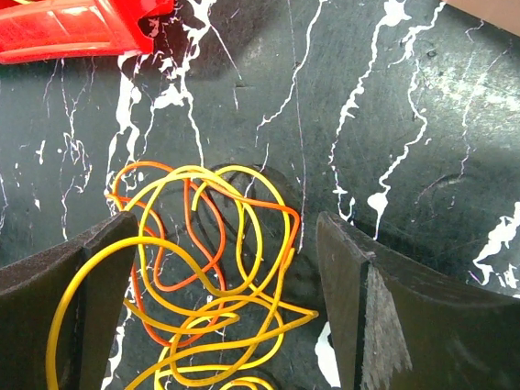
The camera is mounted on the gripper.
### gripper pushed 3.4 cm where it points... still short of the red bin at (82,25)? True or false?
true

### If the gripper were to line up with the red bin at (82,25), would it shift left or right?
Left!

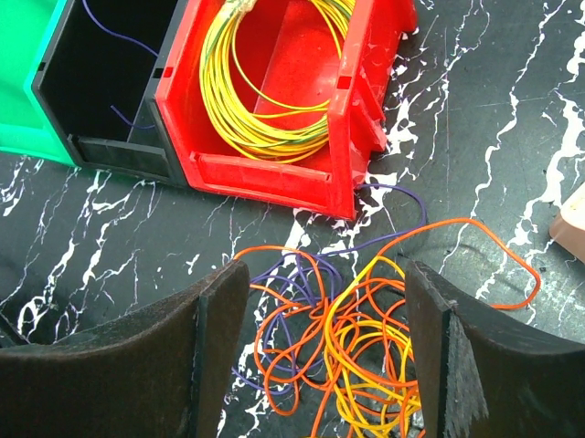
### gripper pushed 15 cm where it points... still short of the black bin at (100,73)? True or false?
true

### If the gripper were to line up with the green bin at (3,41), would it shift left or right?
Left!

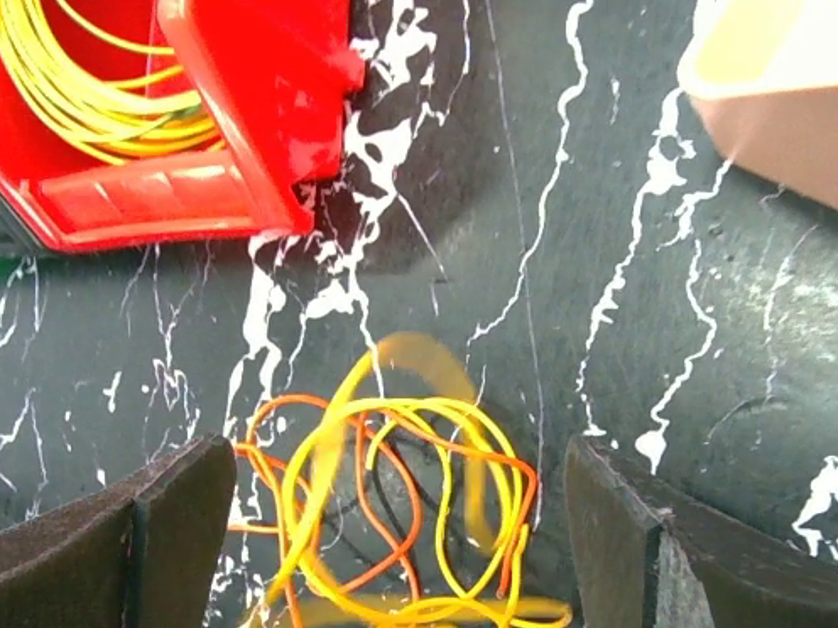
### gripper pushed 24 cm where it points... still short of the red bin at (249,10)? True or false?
false

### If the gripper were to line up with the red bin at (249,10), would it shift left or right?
Left!

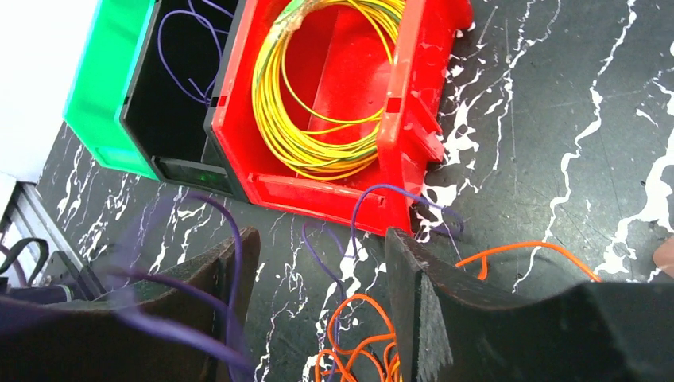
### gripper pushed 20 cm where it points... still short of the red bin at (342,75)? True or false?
false

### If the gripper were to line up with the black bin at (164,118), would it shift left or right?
Left!

